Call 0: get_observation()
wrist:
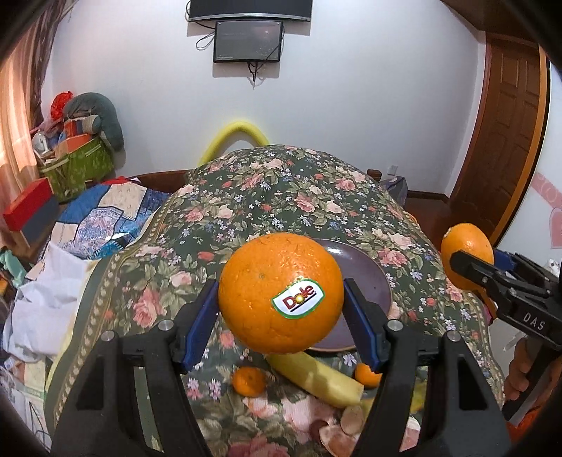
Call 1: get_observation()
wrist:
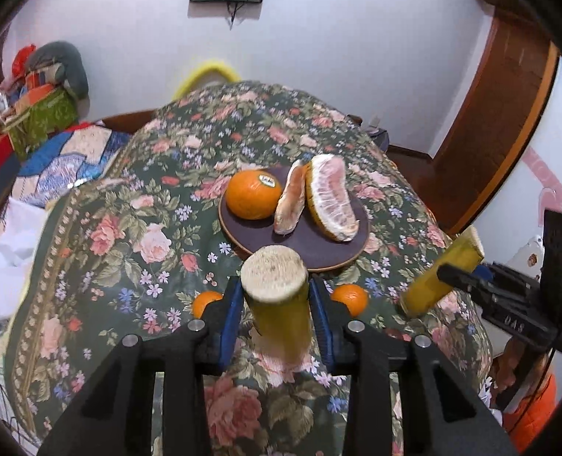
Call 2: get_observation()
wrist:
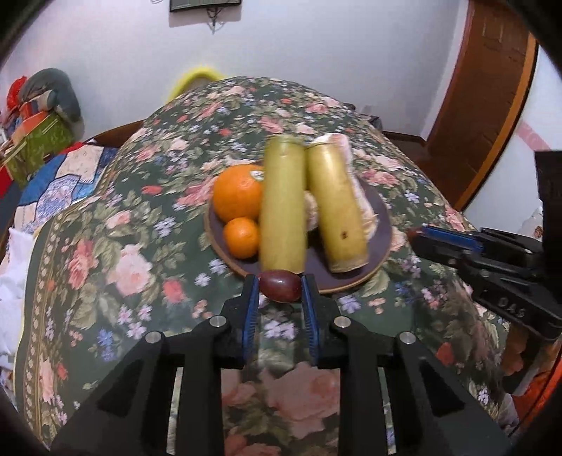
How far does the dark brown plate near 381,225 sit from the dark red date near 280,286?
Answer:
148 mm
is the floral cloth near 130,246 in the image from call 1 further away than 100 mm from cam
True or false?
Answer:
true
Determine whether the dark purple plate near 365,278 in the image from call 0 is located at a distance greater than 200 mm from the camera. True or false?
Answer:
true
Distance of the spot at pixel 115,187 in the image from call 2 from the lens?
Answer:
222 mm
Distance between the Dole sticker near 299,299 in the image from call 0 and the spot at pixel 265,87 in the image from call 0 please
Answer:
1414 mm
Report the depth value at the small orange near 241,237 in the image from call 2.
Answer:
165 mm
